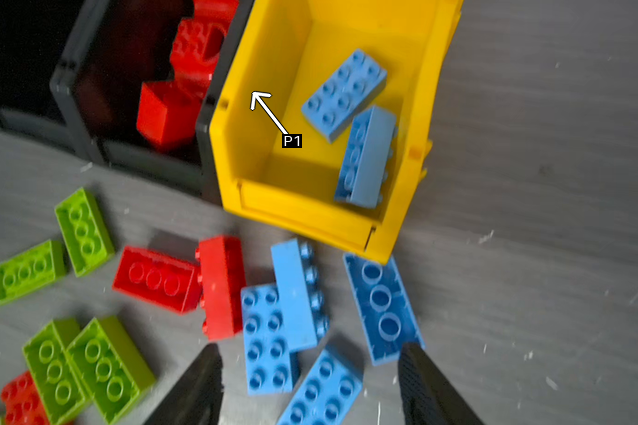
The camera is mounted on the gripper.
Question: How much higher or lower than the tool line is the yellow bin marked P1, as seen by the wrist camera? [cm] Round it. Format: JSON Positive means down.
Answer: {"down_cm": -4}

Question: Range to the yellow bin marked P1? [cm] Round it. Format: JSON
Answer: {"result_cm": 20}

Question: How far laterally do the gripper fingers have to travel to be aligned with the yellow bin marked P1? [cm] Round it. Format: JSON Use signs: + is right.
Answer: {"right_cm": -4}

